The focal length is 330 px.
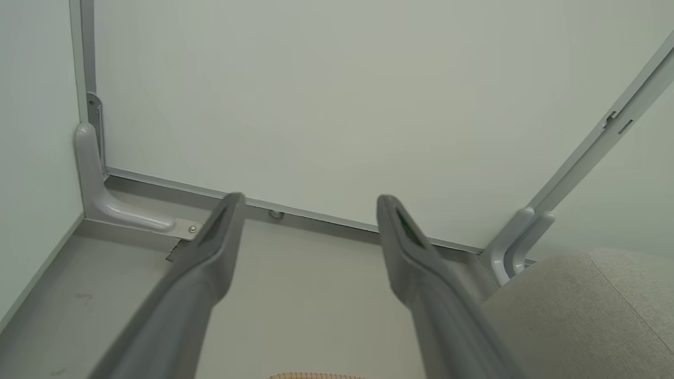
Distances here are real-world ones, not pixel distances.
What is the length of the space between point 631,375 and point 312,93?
59.9cm

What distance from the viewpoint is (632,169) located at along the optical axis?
2.594ft

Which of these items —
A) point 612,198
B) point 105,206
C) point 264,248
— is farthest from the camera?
point 612,198

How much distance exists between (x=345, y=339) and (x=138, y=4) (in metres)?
0.68

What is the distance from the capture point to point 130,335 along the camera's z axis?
58 mm

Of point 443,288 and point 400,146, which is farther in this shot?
point 400,146

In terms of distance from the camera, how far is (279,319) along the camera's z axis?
0.61 m

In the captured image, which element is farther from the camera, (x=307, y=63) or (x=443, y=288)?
(x=307, y=63)

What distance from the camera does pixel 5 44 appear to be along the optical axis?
0.874ft

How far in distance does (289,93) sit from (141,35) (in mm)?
262

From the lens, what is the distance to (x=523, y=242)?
884 millimetres

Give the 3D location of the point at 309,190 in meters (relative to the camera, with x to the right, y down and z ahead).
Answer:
(-0.061, 0.003, 0.721)

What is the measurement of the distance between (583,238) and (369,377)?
71.8 centimetres

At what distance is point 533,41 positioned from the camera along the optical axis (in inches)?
22.94

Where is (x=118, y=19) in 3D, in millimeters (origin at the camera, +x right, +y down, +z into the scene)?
(-344, -271, 468)

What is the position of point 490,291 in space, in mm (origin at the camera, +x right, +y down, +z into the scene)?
(391, 260, 868)

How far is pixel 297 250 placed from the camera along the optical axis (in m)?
0.76

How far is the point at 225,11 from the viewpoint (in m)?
0.49

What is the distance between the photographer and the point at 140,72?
0.52m

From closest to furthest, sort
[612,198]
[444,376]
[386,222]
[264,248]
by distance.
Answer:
[444,376], [386,222], [264,248], [612,198]

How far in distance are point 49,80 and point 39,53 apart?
3.7cm

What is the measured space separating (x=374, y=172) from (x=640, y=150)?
0.60m

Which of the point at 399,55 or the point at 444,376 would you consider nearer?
the point at 444,376
